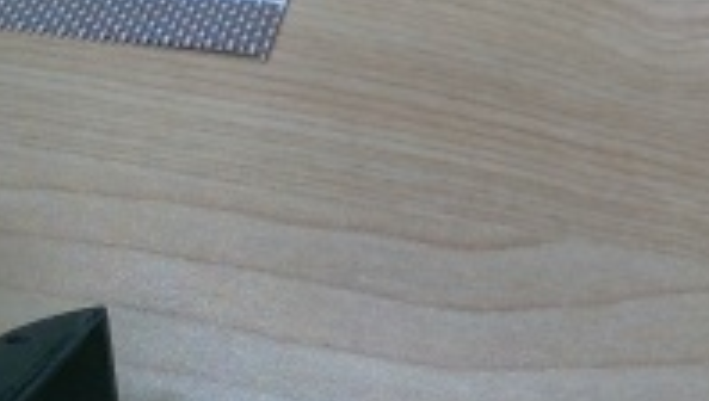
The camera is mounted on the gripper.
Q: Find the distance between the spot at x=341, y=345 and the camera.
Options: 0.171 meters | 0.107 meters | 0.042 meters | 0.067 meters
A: 0.107 meters
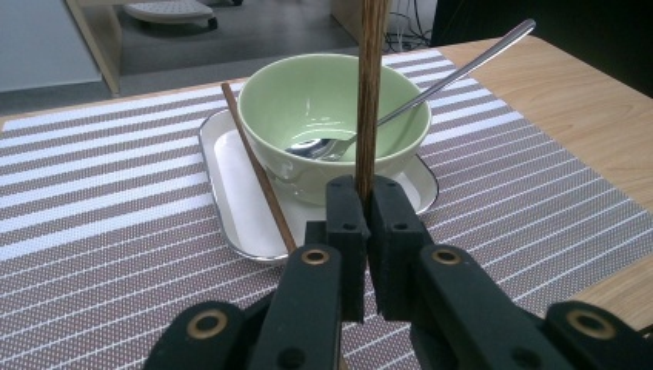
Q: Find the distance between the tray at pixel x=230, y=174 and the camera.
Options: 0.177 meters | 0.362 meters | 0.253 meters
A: 0.253 meters
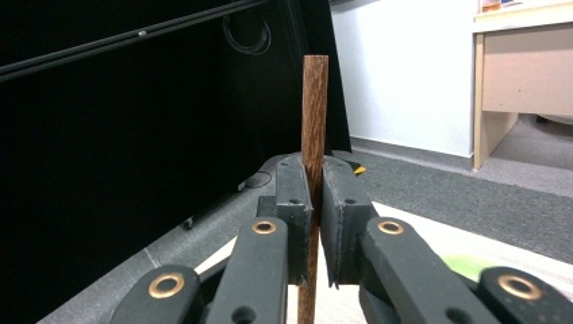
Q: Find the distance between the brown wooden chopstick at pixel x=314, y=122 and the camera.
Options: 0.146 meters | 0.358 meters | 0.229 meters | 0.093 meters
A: 0.093 meters
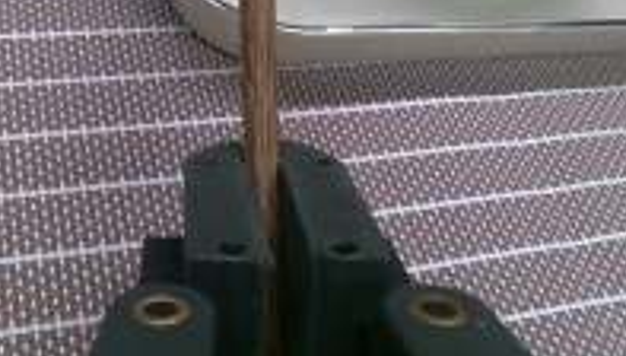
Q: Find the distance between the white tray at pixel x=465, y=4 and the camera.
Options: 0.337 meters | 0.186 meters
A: 0.186 meters
